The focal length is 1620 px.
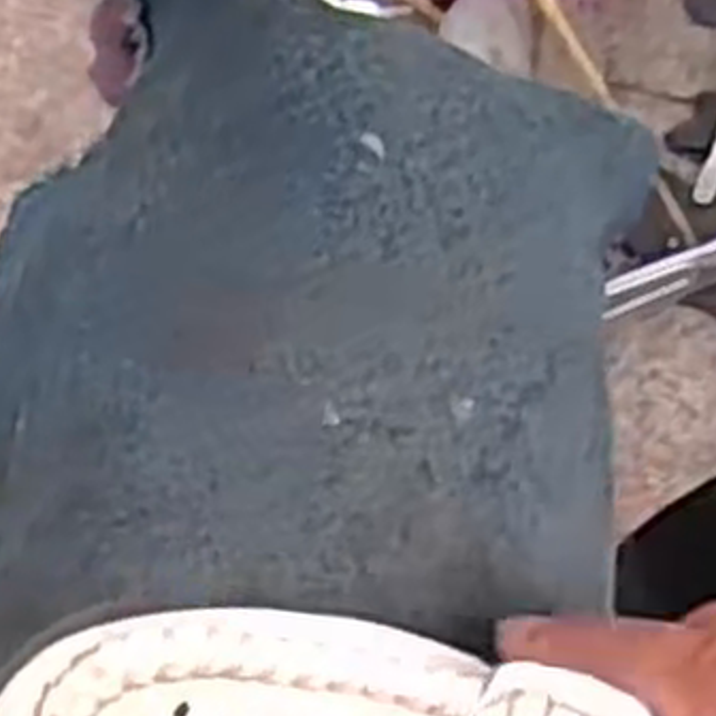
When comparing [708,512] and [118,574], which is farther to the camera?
[708,512]

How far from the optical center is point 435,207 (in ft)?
1.02

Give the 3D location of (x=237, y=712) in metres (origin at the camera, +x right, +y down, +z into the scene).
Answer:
(-0.020, 0.059, 0.265)

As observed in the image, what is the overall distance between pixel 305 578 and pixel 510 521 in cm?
4.6

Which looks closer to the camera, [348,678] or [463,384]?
[348,678]

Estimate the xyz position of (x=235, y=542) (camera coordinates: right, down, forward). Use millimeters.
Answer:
(-23, 34, 296)

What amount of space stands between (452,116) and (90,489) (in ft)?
0.33

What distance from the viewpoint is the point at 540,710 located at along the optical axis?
273mm

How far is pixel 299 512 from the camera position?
0.30 m

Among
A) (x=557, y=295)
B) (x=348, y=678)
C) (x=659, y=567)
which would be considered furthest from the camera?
(x=659, y=567)

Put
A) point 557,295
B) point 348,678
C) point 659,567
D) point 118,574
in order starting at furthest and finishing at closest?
point 659,567, point 557,295, point 118,574, point 348,678

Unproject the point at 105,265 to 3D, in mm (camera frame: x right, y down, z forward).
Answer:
(-52, -19, 327)

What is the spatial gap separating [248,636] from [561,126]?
0.435ft

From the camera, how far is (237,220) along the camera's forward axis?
0.31 metres

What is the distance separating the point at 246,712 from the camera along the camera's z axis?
266mm

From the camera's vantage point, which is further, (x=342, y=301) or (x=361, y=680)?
(x=342, y=301)

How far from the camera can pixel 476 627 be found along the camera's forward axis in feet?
1.05

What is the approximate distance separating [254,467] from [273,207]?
0.163 ft

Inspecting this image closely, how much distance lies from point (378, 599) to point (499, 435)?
1.61 inches

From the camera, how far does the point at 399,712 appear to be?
27.1 centimetres

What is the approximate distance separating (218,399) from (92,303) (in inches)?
1.69

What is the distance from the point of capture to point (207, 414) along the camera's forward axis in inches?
11.78

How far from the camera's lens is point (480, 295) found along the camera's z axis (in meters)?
0.32
